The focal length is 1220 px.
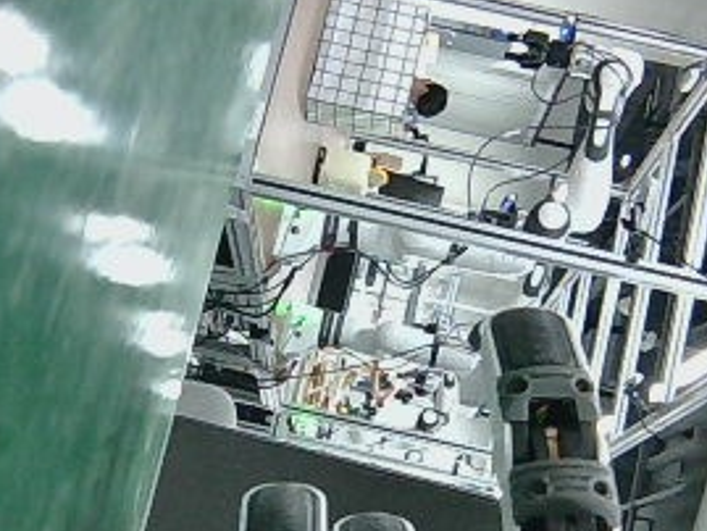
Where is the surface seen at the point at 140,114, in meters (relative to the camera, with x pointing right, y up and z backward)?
(-0.030, 0.021, -0.173)

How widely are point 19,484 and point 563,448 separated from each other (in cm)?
9.0

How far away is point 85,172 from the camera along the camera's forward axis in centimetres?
14.4

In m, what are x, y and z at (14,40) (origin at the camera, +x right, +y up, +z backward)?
(-0.029, 0.019, -0.107)

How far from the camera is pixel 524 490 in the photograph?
0.197 m

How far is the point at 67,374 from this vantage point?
0.178 metres

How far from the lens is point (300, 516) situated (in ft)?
0.780

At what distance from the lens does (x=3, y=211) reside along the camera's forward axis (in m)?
0.115

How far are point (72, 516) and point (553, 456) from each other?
0.303 ft

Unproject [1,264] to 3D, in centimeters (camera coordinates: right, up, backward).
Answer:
(-3.4, 0.0, -11.7)

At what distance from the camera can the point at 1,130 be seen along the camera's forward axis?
10.8 centimetres

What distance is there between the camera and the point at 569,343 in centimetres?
21.3

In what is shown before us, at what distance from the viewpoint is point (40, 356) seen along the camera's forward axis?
0.144 m

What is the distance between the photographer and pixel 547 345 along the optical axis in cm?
21.1
